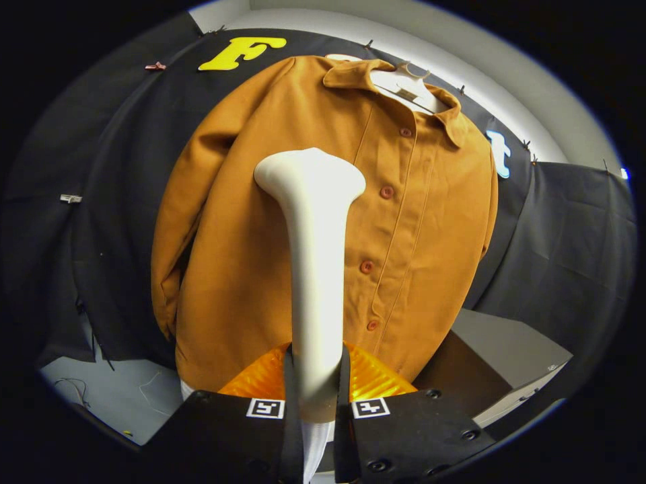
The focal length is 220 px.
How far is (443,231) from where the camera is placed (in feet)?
0.80

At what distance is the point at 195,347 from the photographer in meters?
0.20

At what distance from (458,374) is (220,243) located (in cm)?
33.6

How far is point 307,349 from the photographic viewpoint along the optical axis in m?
0.10

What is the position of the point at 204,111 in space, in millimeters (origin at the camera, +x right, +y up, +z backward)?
(-373, 483, -505)

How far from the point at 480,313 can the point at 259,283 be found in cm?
49.7

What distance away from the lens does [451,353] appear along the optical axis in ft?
0.74

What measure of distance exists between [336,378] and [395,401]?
0.05m

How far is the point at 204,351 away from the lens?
196 millimetres

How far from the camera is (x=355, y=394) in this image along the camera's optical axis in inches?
2.87

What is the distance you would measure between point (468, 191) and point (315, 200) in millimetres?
246

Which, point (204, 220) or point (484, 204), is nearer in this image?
point (204, 220)

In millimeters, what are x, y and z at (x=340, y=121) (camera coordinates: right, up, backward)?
(20, 161, -219)

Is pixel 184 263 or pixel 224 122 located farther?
pixel 184 263

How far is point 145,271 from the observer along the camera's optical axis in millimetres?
536

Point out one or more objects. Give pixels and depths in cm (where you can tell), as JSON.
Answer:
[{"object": "orange-brown jacket", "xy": [260, 269], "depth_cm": 20.8}, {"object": "black cloth wall", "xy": [105, 201]}, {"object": "pale hanger", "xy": [405, 84]}, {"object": "white garment steamer", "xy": [314, 269], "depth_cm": 11.4}, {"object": "grey counter", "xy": [503, 343]}]

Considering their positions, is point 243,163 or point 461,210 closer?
point 243,163

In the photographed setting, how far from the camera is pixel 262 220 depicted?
0.21 metres
